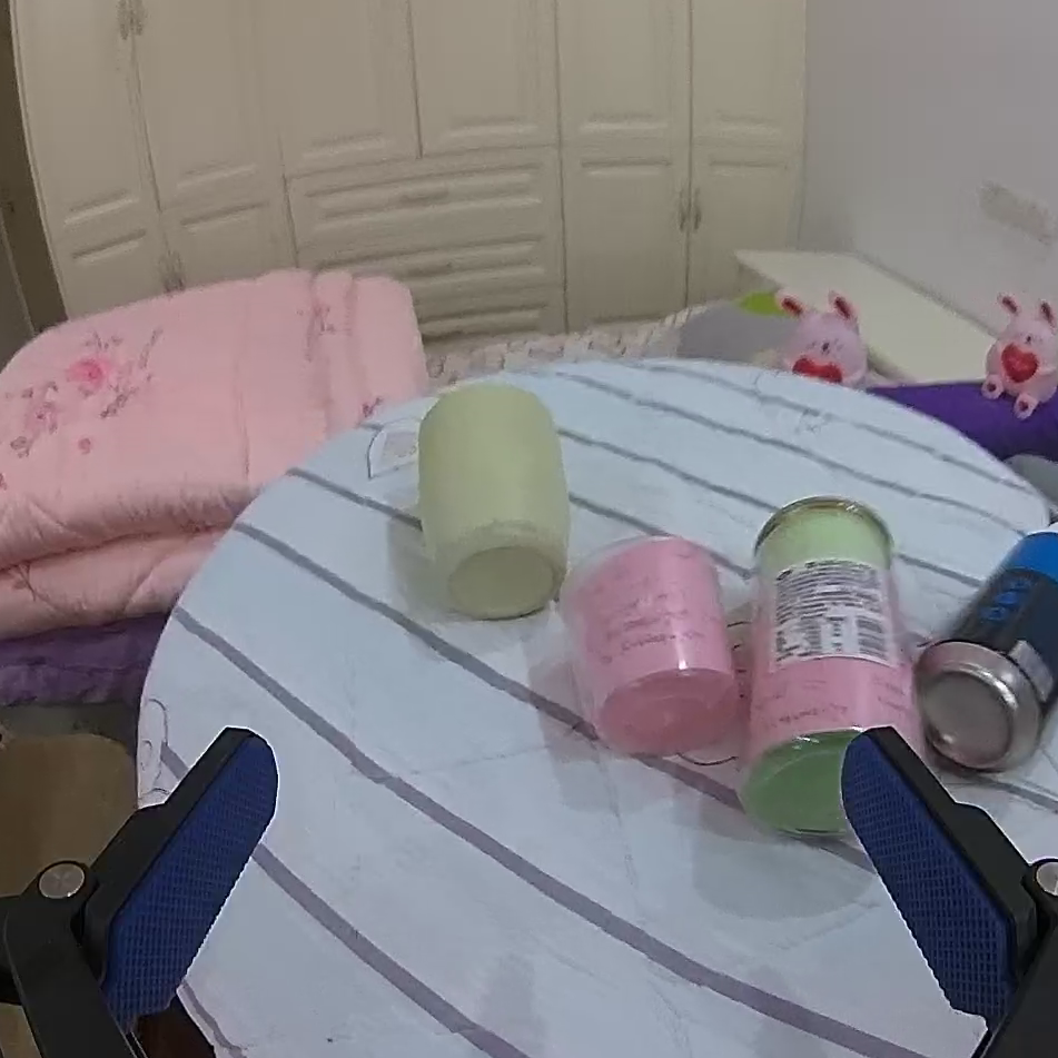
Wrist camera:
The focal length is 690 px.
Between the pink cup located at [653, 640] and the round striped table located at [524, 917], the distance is 0.109 m.
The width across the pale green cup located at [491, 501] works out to 0.074 m.
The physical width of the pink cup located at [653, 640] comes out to 0.062 m.
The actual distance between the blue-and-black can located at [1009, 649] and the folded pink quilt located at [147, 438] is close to 0.965 m.
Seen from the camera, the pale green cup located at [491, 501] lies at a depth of 0.307 m.
